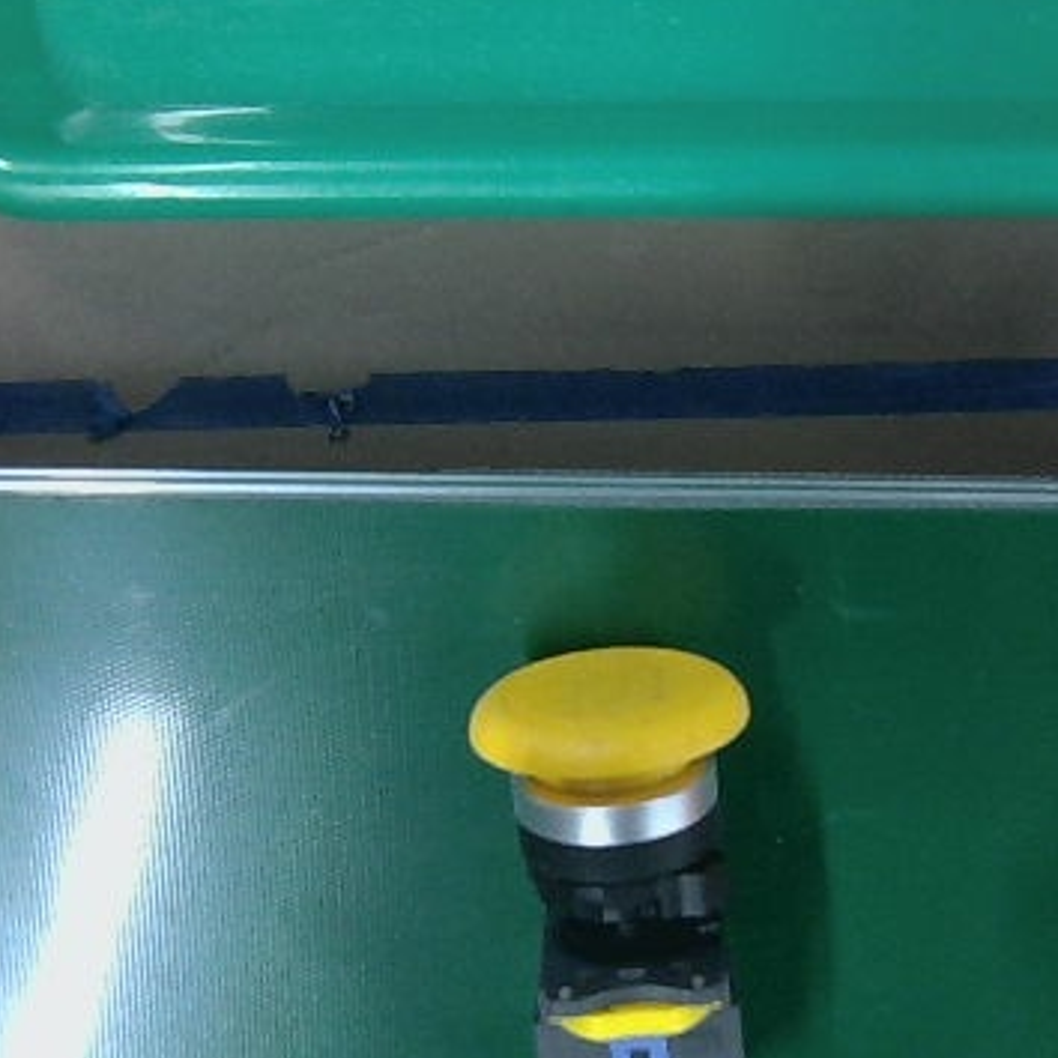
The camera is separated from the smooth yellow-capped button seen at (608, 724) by 0.197 m.
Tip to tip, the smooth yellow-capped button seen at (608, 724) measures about 0.040 m.
